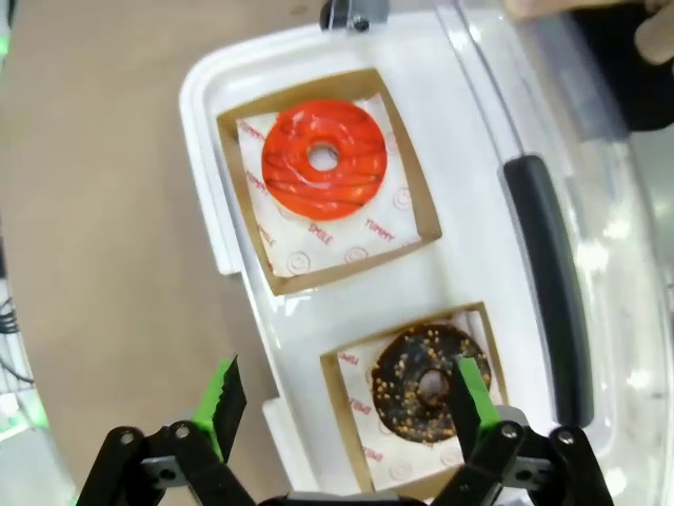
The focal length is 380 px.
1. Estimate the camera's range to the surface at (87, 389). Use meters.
0.283
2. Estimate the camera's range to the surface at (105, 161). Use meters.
0.290
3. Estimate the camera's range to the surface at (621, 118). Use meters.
0.317
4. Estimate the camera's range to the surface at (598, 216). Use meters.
0.306
